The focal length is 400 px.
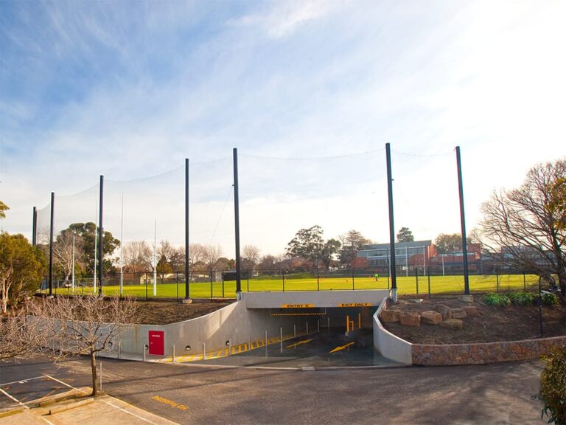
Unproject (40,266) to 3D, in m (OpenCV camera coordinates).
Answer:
(-19.62, 4.38, 32.38)

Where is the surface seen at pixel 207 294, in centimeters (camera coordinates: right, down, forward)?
(-634, 683, 3362)

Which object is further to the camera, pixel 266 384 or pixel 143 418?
pixel 266 384

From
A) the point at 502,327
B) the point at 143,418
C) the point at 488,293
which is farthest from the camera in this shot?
the point at 488,293

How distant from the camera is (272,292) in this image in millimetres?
25172

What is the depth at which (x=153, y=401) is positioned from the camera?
1284cm

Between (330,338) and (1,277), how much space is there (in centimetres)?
2264

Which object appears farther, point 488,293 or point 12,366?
point 488,293

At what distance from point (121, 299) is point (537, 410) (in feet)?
80.2

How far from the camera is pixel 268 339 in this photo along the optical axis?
2619cm

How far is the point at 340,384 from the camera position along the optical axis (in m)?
13.9

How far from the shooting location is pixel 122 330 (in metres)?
19.7

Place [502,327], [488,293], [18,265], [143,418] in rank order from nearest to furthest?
[143,418], [502,327], [488,293], [18,265]

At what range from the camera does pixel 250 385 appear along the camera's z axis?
14.3 meters

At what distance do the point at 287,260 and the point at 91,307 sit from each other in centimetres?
6232

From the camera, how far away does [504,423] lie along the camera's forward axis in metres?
9.94

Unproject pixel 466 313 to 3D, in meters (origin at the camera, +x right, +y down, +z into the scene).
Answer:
(9.13, 5.01, 19.97)

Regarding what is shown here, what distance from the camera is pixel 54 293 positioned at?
36625 millimetres

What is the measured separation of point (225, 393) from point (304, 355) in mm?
7728

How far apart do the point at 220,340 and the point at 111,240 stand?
148 feet

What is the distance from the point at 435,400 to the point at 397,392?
1218 mm

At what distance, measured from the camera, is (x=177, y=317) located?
23.0 meters

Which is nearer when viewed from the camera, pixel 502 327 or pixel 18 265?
pixel 502 327
